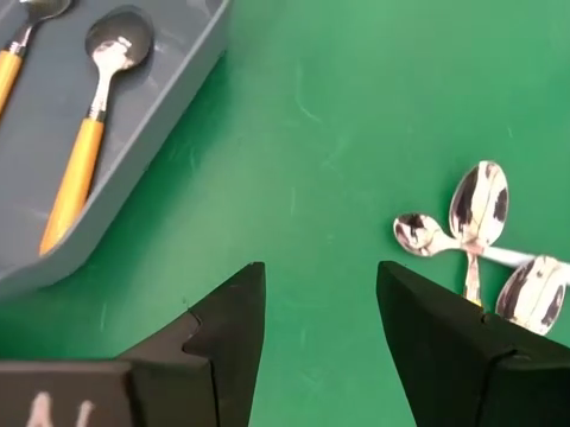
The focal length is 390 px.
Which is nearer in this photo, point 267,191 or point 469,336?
point 469,336

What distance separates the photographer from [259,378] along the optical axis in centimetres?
24.2

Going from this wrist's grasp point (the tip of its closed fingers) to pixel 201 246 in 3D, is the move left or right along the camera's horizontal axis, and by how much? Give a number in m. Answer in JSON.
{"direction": "left", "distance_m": 0.065}

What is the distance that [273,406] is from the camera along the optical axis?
0.786ft

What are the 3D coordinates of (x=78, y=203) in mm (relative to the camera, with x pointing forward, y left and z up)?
(241, 130, 6)

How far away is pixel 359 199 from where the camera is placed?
273 millimetres

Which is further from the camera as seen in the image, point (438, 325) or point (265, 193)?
point (265, 193)

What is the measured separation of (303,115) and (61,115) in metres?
0.166

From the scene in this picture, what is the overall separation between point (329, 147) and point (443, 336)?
0.220m

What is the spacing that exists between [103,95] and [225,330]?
0.242m

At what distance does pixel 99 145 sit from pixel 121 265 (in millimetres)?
80

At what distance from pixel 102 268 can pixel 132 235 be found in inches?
1.09

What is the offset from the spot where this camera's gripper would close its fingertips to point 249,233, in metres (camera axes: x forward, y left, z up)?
(0.151, 0.034, 0.007)

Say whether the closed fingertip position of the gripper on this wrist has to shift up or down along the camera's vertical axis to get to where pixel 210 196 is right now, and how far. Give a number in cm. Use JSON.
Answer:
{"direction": "up", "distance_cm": 3.2}

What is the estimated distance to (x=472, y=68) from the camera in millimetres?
306

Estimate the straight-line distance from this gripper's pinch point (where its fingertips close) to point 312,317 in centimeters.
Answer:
15.2

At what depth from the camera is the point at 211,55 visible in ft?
0.812

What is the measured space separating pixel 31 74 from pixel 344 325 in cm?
27.2

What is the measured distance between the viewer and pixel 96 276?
24.4 centimetres

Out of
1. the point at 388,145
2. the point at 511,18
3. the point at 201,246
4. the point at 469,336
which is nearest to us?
the point at 469,336

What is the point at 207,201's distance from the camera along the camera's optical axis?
26.1cm

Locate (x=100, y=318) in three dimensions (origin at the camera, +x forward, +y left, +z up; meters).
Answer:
(0.239, 0.116, -0.066)

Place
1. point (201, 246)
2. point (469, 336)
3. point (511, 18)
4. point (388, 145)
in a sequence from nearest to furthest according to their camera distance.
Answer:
point (469, 336)
point (201, 246)
point (388, 145)
point (511, 18)

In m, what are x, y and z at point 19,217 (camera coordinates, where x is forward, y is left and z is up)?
(0.241, 0.168, -0.003)

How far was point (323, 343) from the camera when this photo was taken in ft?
0.823

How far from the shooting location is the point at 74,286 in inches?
9.49

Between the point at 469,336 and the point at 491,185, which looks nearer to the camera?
the point at 469,336
